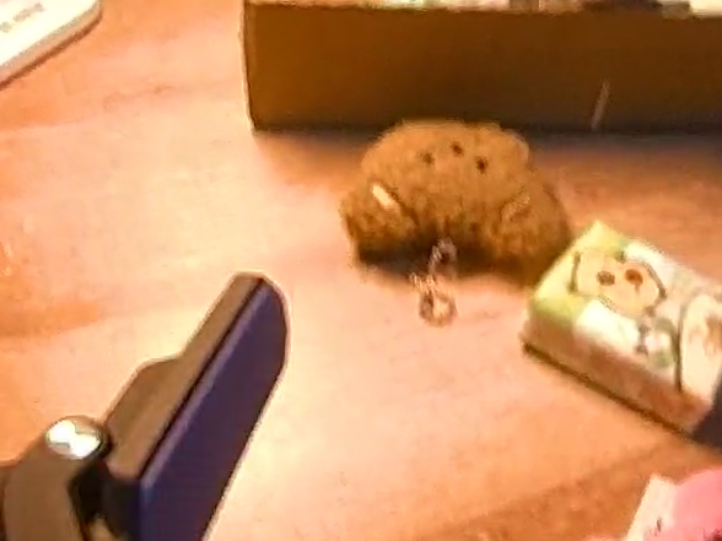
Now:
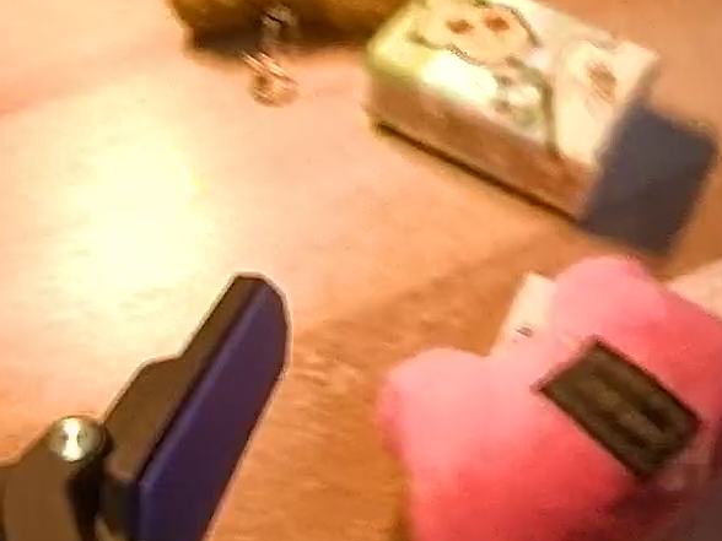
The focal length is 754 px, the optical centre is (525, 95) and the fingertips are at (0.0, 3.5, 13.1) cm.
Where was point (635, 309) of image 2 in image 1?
out of view
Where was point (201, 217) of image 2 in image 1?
[381, 417]
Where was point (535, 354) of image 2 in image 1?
out of view
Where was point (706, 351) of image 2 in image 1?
out of view
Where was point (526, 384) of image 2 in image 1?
out of view
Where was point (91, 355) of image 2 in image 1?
[291, 525]
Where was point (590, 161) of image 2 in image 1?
[705, 393]
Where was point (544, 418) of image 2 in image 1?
out of view
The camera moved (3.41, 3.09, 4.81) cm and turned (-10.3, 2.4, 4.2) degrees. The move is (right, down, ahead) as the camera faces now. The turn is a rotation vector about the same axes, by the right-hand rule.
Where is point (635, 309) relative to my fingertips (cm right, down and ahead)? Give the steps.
Match in image 1: out of view, so can't triangulate
Estimated depth ≈ 13.4 cm
Right of the camera ≈ 2.0 cm
Down from the camera ≈ 4.0 cm
From the fingertips = (right, down, depth) − fingertips = (2.0, 4.0, 13.4) − (0.0, 3.5, 13.1) = (2.0, 0.5, 0.3) cm
Between the fingers? maybe
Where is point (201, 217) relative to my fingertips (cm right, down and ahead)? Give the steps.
Match in image 1: (381, 417)
Lens distortion: too large to triangulate
Estimated depth ≈ 17.1 cm
Right of the camera ≈ -7.9 cm
Down from the camera ≈ 3.0 cm
From the fingertips = (right, down, depth) − fingertips = (-7.9, 3.0, 17.1) − (0.0, 3.5, 13.1) = (-7.9, -0.5, 4.0) cm
Between the fingers? no
